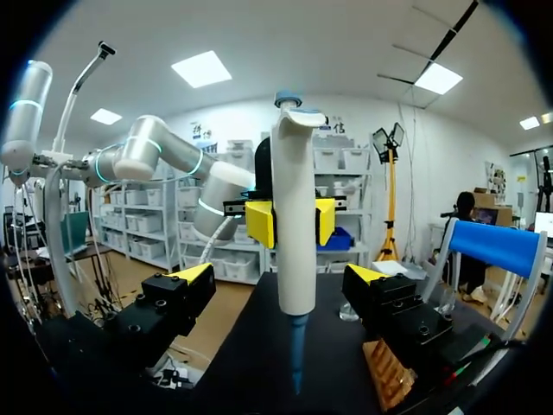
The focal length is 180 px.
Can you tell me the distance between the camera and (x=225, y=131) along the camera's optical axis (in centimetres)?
253.7

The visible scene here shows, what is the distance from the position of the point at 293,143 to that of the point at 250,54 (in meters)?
2.153

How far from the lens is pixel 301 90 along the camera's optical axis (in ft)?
7.474

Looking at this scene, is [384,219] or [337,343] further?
[384,219]

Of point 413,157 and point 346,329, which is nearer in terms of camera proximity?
point 346,329

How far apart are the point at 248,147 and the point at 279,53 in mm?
1189

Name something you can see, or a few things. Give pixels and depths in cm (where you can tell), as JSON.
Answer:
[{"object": "wooden rack", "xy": [388, 372]}, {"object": "pipette", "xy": [295, 225], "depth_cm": 9.4}]

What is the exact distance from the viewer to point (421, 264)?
209.7cm

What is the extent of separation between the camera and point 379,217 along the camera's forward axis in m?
2.198

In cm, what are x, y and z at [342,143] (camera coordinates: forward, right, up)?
(230.3, 85.1, 78.9)

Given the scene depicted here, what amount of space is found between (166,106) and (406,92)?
12.680 ft

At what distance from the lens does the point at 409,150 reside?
2.144 m

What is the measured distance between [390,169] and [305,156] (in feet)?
6.426

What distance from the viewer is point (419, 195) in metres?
2.127

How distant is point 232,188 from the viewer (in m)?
0.334

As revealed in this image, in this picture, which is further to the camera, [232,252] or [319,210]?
[232,252]

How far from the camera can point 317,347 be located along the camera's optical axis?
28.9 centimetres

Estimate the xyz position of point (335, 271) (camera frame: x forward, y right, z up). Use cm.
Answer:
(188.8, 62.6, -79.1)
